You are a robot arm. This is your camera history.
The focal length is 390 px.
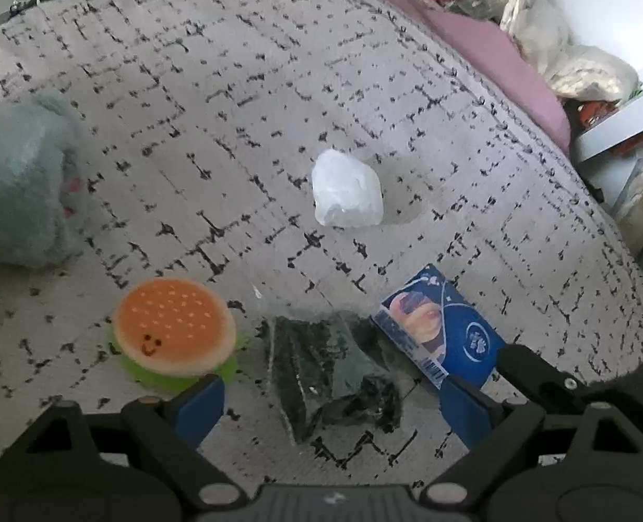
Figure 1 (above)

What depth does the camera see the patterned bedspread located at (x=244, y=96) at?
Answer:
I'd estimate 26.8 cm.
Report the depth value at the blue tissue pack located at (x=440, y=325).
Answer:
Estimated at 19.5 cm.
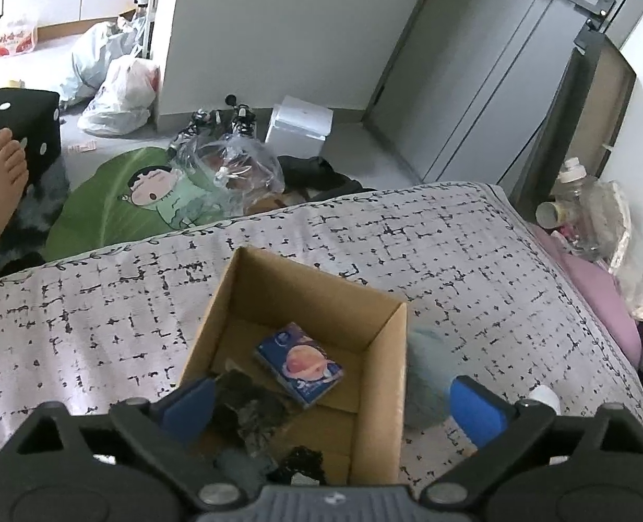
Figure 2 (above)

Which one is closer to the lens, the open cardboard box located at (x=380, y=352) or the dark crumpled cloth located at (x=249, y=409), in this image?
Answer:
Pretty sure it's the dark crumpled cloth.
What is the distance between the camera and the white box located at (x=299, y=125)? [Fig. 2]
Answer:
It's roughly 125.1 cm from the lens.
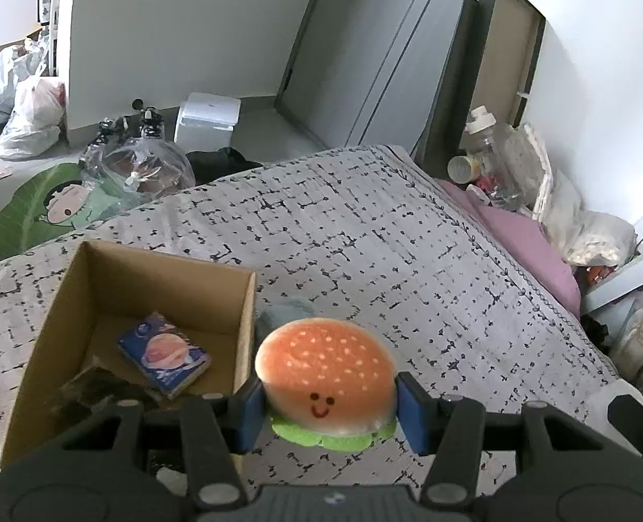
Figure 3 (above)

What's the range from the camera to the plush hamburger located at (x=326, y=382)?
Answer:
Approximately 11.5 cm.
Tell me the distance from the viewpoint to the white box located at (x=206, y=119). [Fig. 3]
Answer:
Approximately 118.6 cm.
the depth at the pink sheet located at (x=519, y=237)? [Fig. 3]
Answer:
About 64.4 cm from the camera.
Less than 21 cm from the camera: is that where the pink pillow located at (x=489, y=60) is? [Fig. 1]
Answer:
No.
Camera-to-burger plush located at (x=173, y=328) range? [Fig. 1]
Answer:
I'd estimate 15.5 cm.
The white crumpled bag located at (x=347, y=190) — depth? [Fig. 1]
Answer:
Somewhere near 22.2 cm.
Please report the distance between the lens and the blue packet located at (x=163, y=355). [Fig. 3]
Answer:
29.5 cm, roughly.
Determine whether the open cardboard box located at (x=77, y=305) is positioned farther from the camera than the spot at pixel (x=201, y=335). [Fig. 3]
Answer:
No.
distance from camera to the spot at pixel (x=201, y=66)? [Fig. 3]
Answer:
It's 125.5 cm away.
